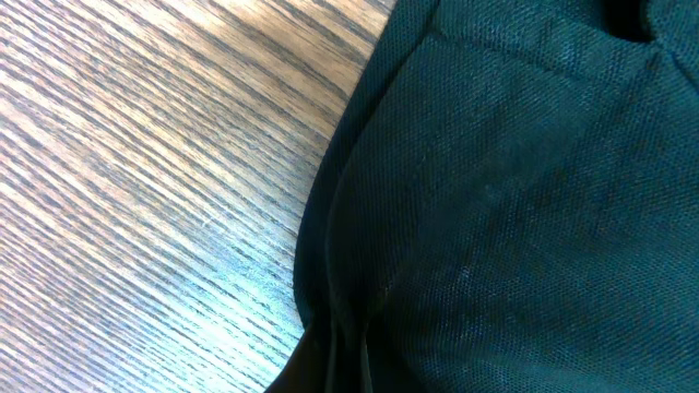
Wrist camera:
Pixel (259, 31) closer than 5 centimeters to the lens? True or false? False.
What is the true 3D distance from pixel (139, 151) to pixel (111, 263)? Around 3.5 centimeters.
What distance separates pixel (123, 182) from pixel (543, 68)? Around 11.6 centimeters.
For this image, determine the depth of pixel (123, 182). Around 9.9 centimeters.
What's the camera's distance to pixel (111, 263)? Around 10.3 centimeters.
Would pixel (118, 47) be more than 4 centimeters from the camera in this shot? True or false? True.
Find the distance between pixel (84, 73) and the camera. Around 9.5 centimeters.
